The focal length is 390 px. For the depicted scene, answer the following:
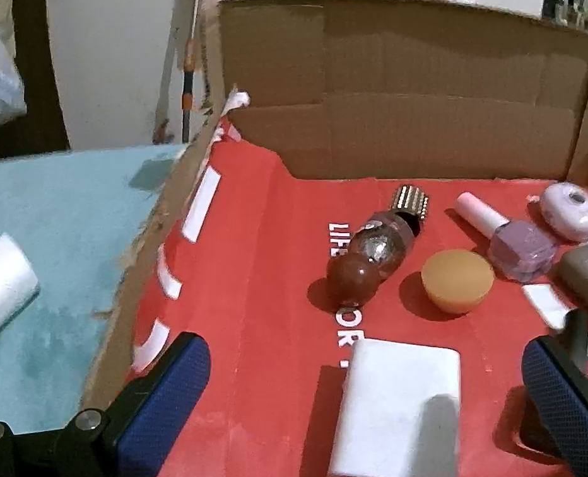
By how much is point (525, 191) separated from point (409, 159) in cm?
10.2

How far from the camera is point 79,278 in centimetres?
22.3

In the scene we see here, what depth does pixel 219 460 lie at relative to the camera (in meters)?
0.124

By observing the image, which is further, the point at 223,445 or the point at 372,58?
the point at 372,58

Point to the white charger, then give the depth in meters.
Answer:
[398, 419], 0.122 meters

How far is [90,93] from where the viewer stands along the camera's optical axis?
123.5 centimetres

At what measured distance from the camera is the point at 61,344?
0.183 meters

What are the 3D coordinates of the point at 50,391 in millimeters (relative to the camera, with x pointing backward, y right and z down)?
(-159, -128, 77)

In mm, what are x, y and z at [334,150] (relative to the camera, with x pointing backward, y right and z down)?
(-279, 29, -65)

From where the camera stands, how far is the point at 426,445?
0.113 m

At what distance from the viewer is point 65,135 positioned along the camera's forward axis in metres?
1.311

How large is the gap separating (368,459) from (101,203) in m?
0.269

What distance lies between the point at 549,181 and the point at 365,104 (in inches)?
6.93

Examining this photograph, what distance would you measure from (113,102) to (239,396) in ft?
4.593

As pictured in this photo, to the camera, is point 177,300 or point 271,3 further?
point 271,3

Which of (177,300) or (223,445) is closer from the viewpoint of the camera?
(223,445)

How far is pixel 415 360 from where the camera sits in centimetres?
13.9

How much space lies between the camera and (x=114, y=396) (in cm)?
10.0
